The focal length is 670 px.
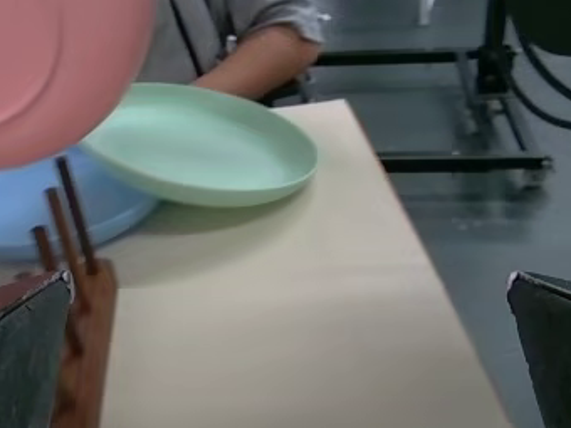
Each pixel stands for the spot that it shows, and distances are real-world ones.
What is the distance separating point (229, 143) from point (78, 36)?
28.0 centimetres

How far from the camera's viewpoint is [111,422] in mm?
306

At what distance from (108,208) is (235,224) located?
0.09 m

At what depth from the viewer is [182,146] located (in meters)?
0.57

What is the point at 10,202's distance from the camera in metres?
0.49

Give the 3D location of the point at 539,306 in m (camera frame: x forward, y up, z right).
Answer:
(0.098, -0.014, 0.037)

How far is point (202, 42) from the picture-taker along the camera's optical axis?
0.95 m

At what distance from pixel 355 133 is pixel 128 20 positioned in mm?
300

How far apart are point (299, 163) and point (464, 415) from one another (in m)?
0.27

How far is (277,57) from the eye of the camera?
959 mm

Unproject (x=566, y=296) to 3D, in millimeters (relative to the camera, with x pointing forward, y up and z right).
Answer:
(92, -11, 38)

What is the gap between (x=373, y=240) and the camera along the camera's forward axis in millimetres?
434

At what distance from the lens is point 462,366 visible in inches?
13.05

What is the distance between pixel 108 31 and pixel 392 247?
221 mm

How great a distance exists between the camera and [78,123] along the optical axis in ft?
1.05

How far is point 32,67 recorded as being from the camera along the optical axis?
301 mm

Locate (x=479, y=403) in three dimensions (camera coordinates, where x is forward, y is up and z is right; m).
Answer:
(0.310, -0.089, 0.091)

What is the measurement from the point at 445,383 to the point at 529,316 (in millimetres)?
235
